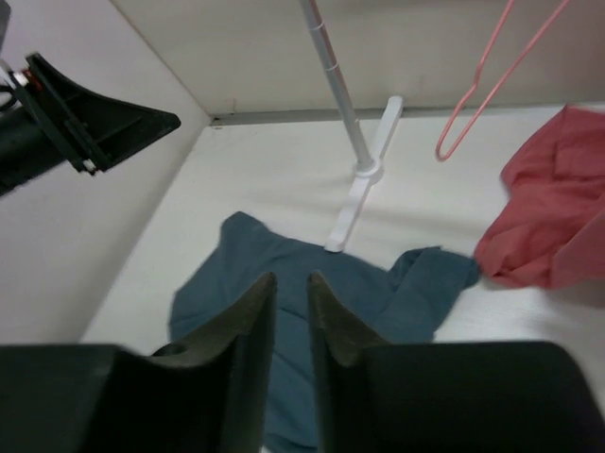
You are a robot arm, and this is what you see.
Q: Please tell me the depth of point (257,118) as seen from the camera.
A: 98 cm
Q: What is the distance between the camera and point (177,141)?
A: 102 cm
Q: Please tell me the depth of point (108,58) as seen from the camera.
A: 84 cm
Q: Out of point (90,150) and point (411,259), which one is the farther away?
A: Point (411,259)
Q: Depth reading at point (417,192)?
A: 67 cm
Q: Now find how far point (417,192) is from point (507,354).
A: 67 cm
